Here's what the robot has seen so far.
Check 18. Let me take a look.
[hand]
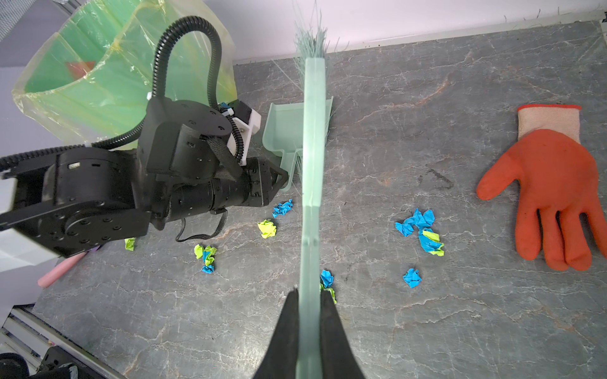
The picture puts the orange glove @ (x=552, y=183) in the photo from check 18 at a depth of 0.275 m.
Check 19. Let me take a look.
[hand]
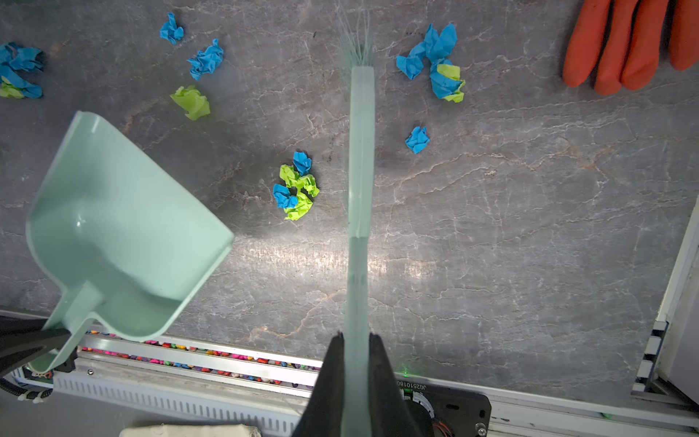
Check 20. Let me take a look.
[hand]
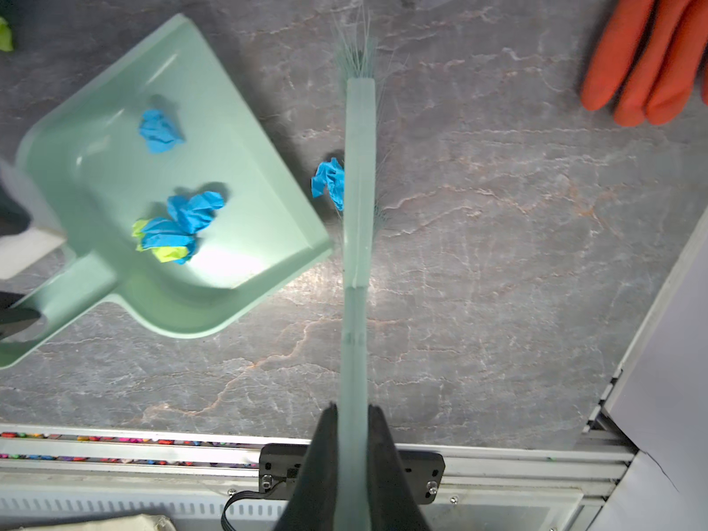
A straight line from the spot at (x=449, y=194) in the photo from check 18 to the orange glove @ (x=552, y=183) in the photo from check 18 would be 0.112 m long.
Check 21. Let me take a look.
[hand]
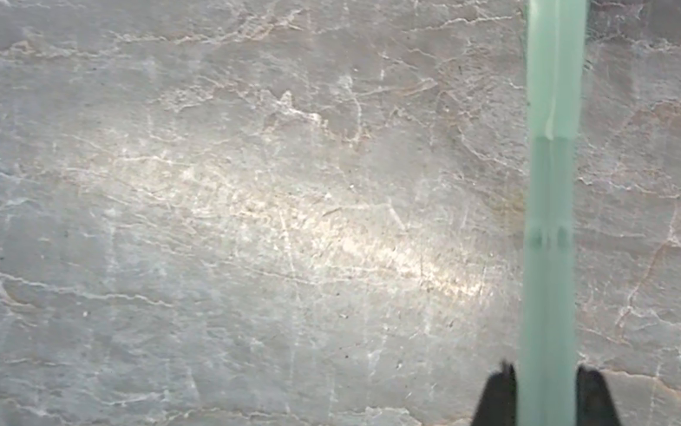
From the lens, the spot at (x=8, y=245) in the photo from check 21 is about 0.306 m away.
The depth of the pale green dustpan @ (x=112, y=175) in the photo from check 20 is 0.188 m.
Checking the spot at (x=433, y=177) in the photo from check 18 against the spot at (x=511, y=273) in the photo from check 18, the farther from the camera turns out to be the spot at (x=433, y=177) in the photo from check 18.
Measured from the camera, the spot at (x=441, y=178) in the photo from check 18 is 0.340 m away.
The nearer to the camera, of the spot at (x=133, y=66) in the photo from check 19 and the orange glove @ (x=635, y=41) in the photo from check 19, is the orange glove @ (x=635, y=41) in the photo from check 19.
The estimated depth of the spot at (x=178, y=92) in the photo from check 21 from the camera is 0.269 m.
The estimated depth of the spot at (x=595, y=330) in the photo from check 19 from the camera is 0.265 m.
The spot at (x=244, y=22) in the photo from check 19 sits 0.253 m from the camera.
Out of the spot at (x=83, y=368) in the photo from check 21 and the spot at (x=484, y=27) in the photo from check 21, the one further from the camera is the spot at (x=83, y=368) in the photo from check 21.
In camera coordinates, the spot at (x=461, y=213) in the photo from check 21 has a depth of 0.255 m.
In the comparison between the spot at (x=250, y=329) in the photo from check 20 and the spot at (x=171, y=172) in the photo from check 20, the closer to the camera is the spot at (x=171, y=172) in the photo from check 20.
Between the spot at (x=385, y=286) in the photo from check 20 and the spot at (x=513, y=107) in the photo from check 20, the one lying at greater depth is the spot at (x=385, y=286) in the photo from check 20.
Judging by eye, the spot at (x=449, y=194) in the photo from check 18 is 0.329 m from the camera.
